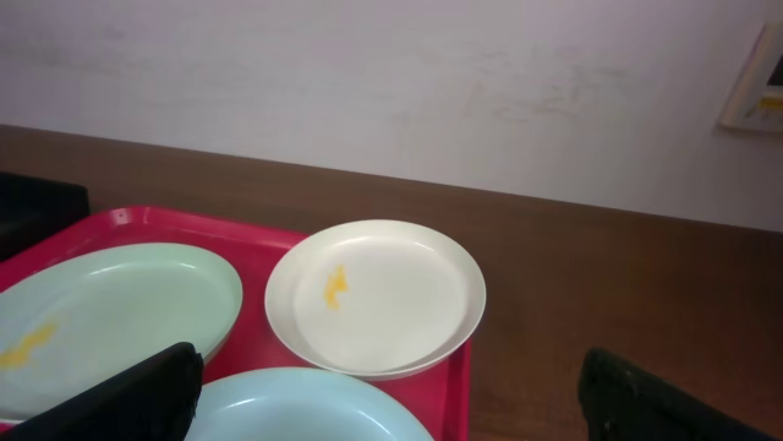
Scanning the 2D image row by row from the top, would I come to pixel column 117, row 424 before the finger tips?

No.

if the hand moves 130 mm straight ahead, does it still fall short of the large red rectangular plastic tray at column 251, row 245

Yes.

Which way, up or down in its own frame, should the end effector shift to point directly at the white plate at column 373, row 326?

Down.

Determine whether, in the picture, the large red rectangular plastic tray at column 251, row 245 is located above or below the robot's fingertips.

Above.

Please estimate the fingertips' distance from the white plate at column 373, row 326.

240 mm.

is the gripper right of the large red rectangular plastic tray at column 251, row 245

Yes.

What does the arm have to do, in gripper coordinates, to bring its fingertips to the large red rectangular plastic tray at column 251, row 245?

Left: 150 mm, down: 134 mm, forward: 307 mm.

